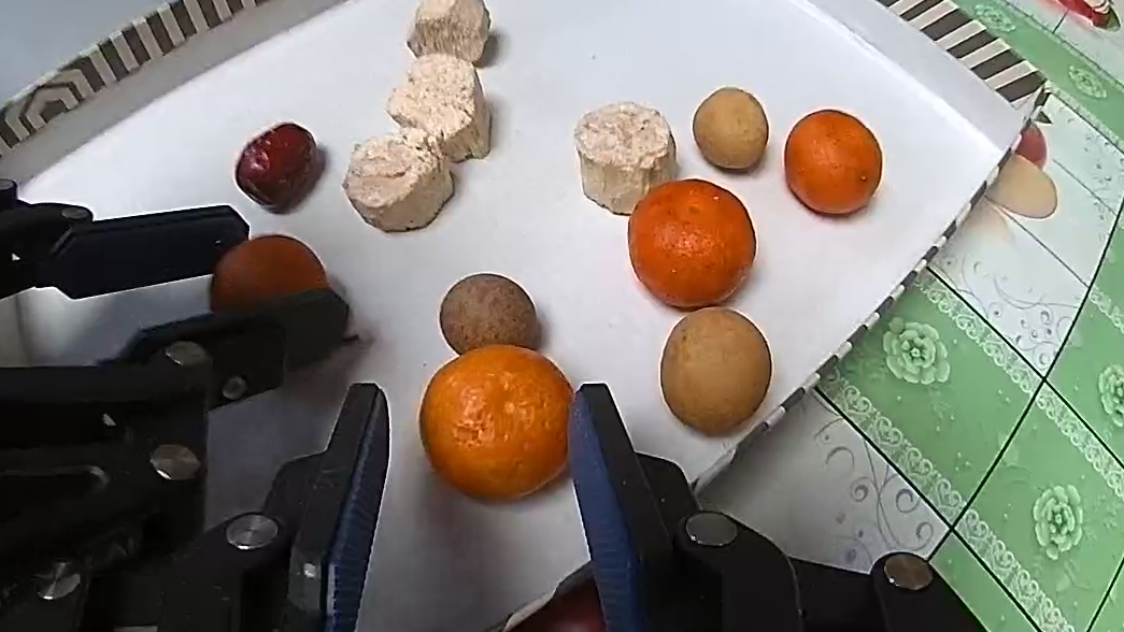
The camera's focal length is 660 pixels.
If the small dark red fruit at (279, 166) were picked up and set down at the brighter orange at (494, 413), it would have traveled across the image to the right.
Vertical direction of the brighter orange at (494, 413) from the small dark red fruit at (279, 166) in the frame: down
Pushing the brighter orange at (494, 413) to the small dark red fruit at (279, 166) moves it, in depth from the camera, farther
